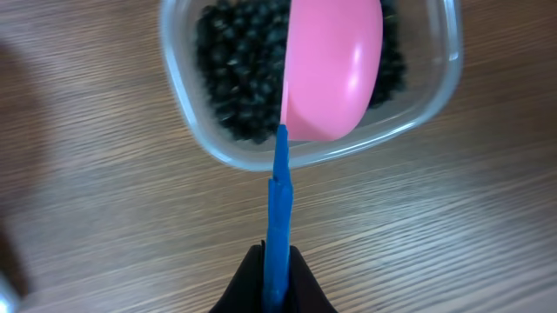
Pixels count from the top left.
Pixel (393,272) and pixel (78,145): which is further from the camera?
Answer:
Pixel (393,272).
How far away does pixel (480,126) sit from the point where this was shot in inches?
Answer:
About 10.3 in.
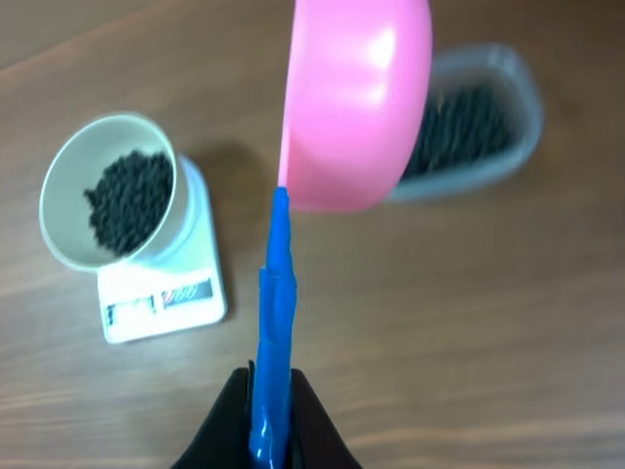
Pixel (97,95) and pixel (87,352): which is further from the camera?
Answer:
Pixel (97,95).
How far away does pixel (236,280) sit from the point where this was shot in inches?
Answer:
About 18.7 in.
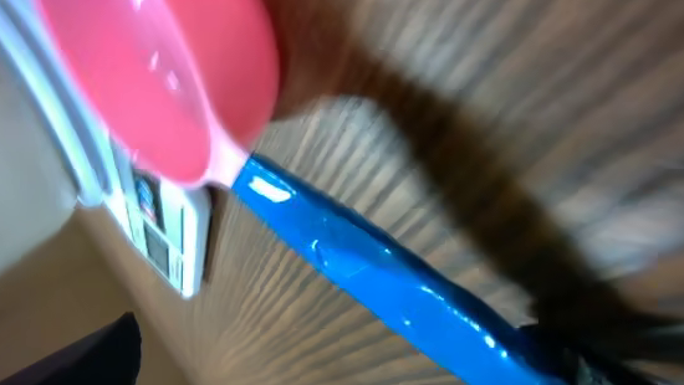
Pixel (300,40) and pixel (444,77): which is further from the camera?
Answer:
Pixel (300,40).
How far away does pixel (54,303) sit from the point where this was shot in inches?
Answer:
About 34.0 in.
